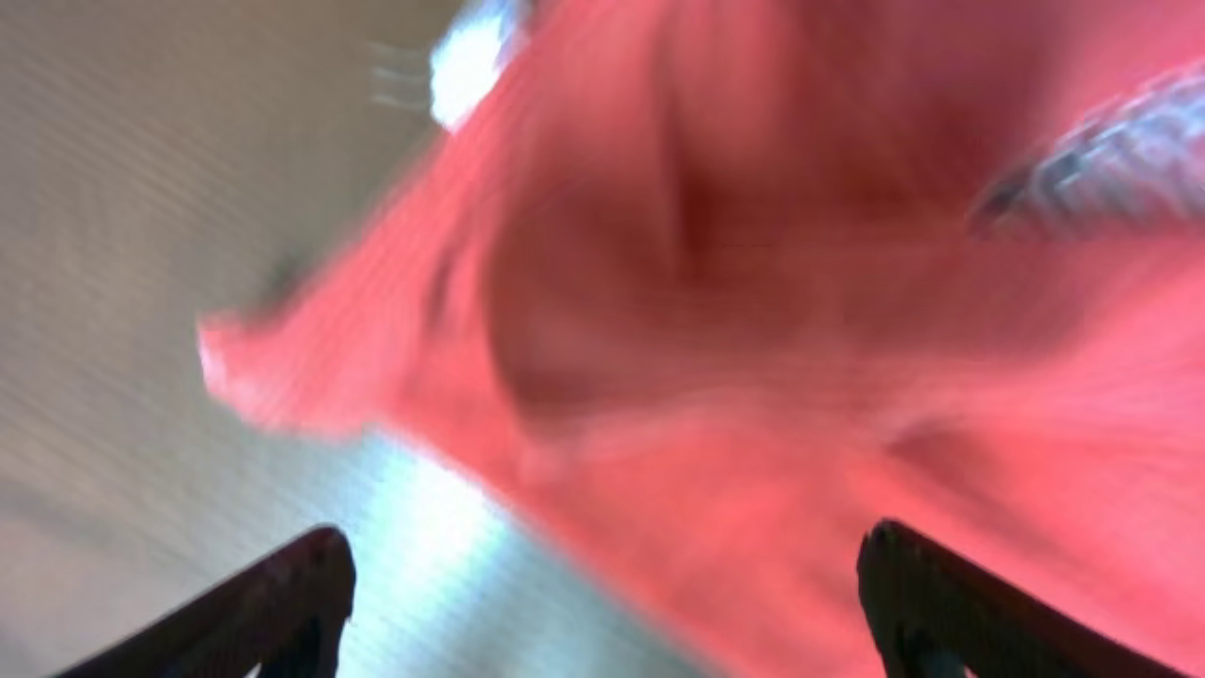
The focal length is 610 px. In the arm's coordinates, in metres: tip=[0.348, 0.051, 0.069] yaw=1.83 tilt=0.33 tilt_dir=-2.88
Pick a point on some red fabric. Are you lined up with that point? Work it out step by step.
Red fabric: at (667, 300)
Where the gripper would land: (603, 425)
Gap right in the picture ≈ 0.017 m
Gap up in the picture ≈ 0.035 m
Picture right, in the arm's axes = (cos(yaw), sin(yaw)) = (cos(1.83), sin(1.83)) = (-0.256, 0.967)
Picture up, in the arm's axes = (-sin(yaw), cos(yaw)) = (-0.967, -0.256)
Move = gap right × picture right + gap up × picture up = 0.017 × (-0.256, 0.967) + 0.035 × (-0.967, -0.256) = (-0.038, 0.007) m
Goal = tip + move = (0.348, 0.051) + (-0.038, 0.007) = (0.310, 0.058) m
Distance to move = √((-0.038)² + 0.007²) = 0.039 m
Lined up (within 0.02 m)? 0.039 ≥ 0.02, so no
